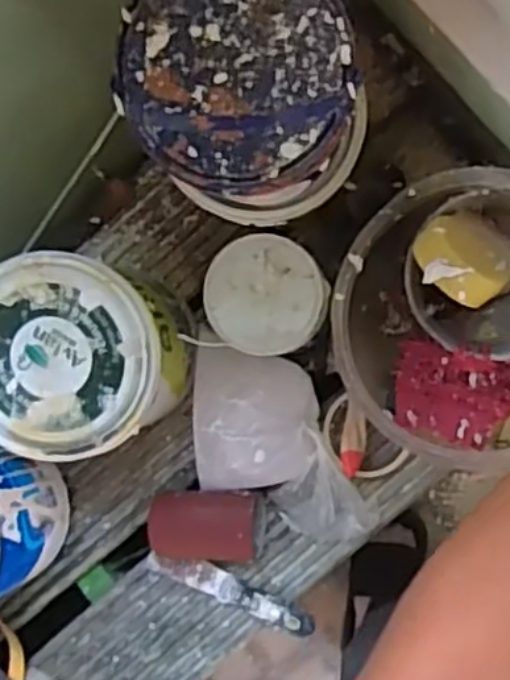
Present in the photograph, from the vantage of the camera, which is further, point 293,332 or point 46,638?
point 46,638

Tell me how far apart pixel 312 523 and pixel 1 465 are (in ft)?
1.038

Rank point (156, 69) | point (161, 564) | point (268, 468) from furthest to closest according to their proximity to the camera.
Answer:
point (161, 564) → point (268, 468) → point (156, 69)

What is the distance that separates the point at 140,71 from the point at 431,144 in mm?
420

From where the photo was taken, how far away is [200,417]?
0.869m

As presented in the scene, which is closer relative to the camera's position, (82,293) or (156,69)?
(156,69)

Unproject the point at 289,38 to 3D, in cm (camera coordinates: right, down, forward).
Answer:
(2.3, -18.9, 54.5)

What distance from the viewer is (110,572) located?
0.974 m

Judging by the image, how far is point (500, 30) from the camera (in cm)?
62.1

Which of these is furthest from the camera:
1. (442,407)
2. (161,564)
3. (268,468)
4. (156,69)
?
(161,564)

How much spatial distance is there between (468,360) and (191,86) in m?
0.327

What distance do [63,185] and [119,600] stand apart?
1.476 ft

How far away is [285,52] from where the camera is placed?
0.546m

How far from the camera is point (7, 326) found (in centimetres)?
76.2

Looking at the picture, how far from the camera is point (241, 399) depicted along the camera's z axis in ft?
2.684

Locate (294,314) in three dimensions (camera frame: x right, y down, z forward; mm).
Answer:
(37, -22, 755)

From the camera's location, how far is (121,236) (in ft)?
3.077

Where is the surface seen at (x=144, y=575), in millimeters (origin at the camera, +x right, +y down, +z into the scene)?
(-120, 260, 935)

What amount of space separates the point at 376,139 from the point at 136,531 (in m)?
0.505

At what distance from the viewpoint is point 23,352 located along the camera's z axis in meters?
0.760

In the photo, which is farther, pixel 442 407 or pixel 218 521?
pixel 218 521

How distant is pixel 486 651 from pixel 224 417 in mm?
528

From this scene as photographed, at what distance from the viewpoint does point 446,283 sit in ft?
2.215
